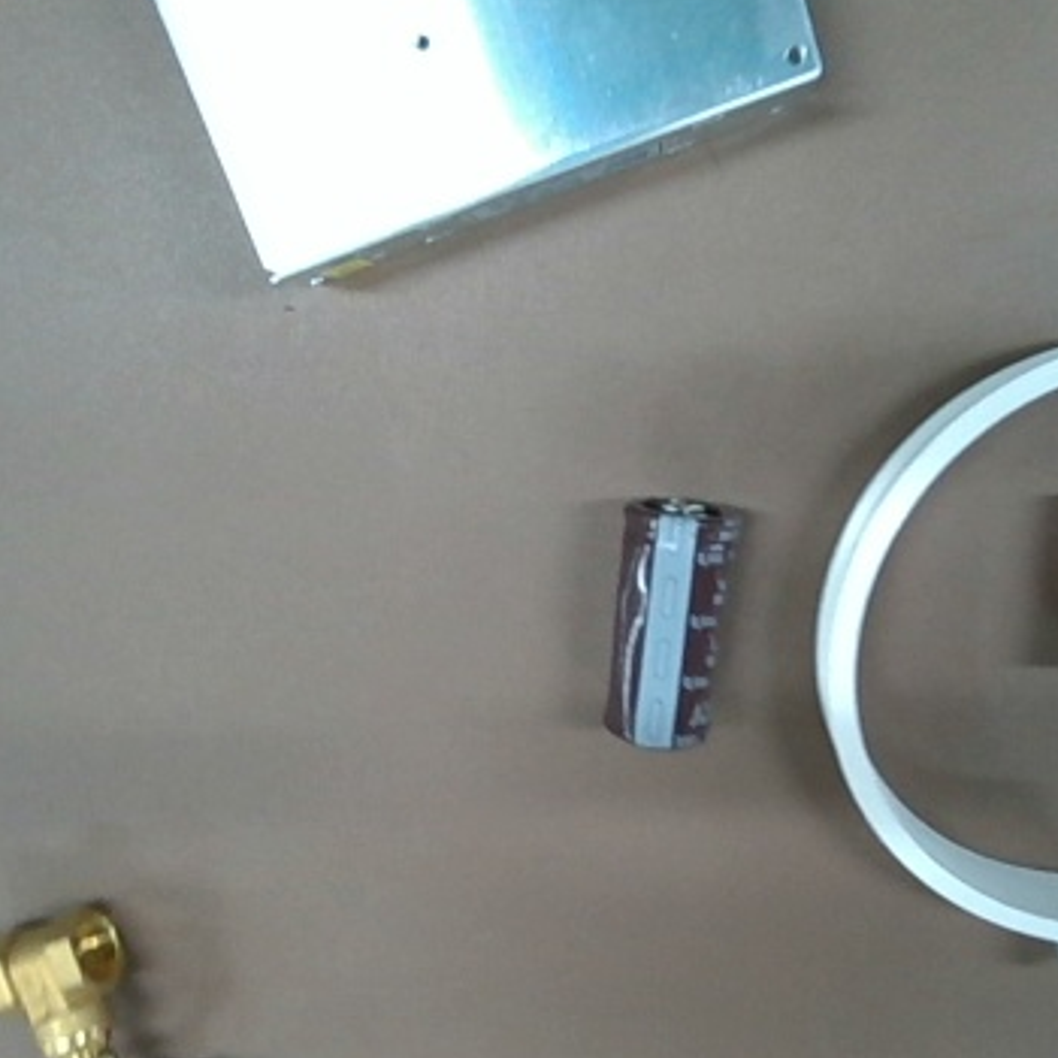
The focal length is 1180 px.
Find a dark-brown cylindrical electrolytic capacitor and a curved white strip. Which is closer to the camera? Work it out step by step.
Dark-brown cylindrical electrolytic capacitor: pixel (678, 542), depth ≈ 29.0 cm
Curved white strip: pixel (1050, 905), depth ≈ 32.9 cm
Depths: 29.0 < 32.9
Closer: dark-brown cylindrical electrolytic capacitor
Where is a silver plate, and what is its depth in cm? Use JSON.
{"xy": [391, 101], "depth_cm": 25.2}
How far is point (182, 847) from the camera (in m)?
0.35
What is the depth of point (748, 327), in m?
0.30
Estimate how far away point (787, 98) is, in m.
0.26
